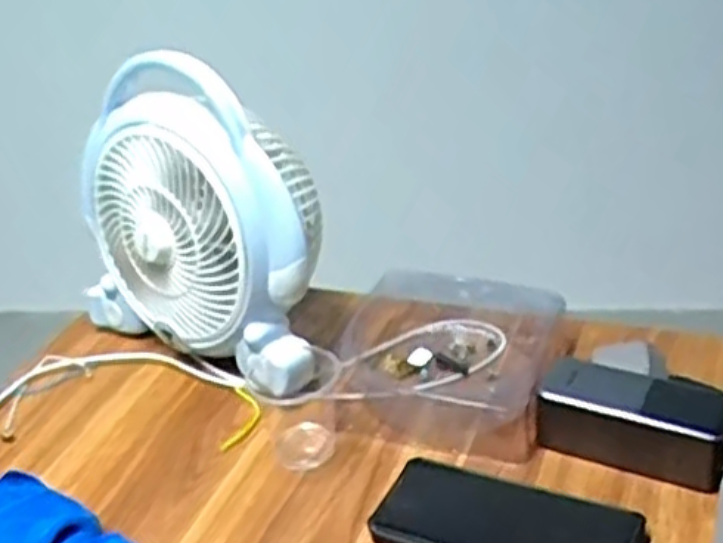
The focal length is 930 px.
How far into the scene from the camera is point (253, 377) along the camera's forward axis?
774 mm

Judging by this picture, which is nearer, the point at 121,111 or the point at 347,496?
the point at 347,496

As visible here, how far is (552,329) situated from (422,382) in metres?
0.137

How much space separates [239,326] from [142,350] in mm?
154

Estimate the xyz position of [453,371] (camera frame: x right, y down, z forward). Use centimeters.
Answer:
(7.8, 8.4, 78.7)

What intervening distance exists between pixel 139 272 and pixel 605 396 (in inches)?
16.43

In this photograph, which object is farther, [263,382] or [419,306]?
[419,306]

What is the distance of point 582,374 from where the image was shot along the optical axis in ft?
2.218

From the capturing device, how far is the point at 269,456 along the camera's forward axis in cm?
69.6

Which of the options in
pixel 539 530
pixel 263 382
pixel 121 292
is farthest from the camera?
pixel 121 292

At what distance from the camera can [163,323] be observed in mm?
833

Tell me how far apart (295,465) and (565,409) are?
20.7cm

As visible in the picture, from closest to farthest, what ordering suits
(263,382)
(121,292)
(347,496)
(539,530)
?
(539,530) < (347,496) < (263,382) < (121,292)

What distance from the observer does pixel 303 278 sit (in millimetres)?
747

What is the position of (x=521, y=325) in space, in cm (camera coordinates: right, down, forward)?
(14.5, 4.9, 84.5)

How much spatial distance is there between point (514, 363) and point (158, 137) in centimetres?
36.0

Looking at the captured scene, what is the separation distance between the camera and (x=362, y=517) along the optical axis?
641mm

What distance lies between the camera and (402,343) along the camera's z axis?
850mm

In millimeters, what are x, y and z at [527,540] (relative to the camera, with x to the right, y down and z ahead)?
(106, 172, 592)

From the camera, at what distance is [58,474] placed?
724 mm

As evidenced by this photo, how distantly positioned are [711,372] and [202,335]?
42.8 cm

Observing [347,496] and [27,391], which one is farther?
[27,391]

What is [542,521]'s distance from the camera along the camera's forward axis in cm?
60.7
